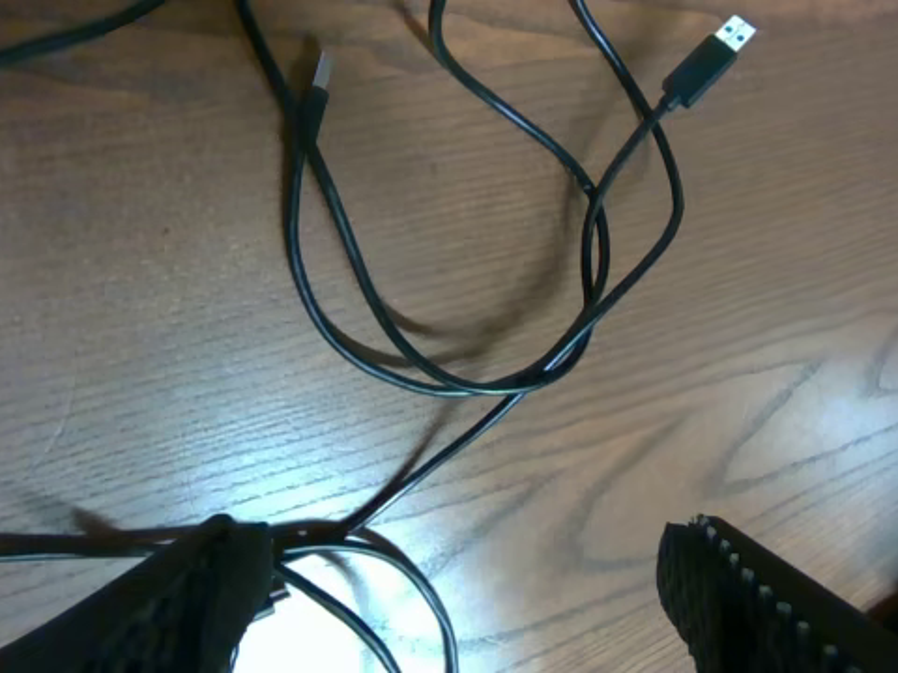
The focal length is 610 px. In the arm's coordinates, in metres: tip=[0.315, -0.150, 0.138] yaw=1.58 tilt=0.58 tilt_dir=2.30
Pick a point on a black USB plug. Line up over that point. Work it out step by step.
Black USB plug: pixel (698, 71)
Going straight down, the gripper lands at: (291, 393)
Error right in the image ~ 0.152 m
Error up in the image ~ 0.128 m
Image right, in the arm's axes = (cos(yaw), sin(yaw)) = (cos(1.58), sin(1.58)) = (-0.009, 1.000)
Image up, in the arm's axes = (-sin(yaw), cos(yaw)) = (-1.000, -0.009)
Move = error right * image right + error up * image up = 0.152 * (-0.009, 1.000) + 0.128 * (-1.000, -0.009) = (-0.129, 0.151) m
Target = tip + move = (0.315, -0.150) + (-0.129, 0.151) = (0.186, 0.001) m
Length of the move = sqrt((-0.129)**2 + 0.151**2) = 0.199 m
Lined up before moving (within 0.02 m)? 0.199 >= 0.02, so no
